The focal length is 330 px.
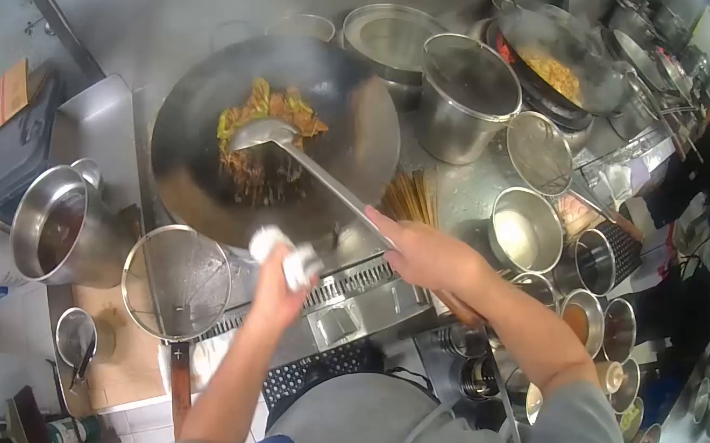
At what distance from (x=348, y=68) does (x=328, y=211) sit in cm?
30.8

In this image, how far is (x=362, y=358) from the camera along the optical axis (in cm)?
127.8

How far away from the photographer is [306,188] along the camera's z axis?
679 mm

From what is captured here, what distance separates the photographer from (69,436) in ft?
2.26

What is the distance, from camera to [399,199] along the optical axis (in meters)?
0.68

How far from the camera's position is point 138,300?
1.838ft

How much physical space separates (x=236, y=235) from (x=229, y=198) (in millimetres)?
77

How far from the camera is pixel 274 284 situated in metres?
0.42

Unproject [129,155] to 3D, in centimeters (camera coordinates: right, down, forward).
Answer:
(-59.2, -18.9, 72.1)

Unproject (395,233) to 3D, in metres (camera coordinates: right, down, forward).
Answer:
(0.047, 0.013, 0.383)

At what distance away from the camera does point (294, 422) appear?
354 millimetres

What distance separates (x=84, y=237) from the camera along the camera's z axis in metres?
0.42

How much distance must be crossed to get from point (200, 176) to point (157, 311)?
30.0 cm

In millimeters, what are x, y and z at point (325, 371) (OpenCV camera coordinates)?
(-101, 608, 1245)

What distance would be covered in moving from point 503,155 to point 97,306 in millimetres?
1063

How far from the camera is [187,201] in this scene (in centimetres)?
52.8

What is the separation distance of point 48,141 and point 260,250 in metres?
0.78
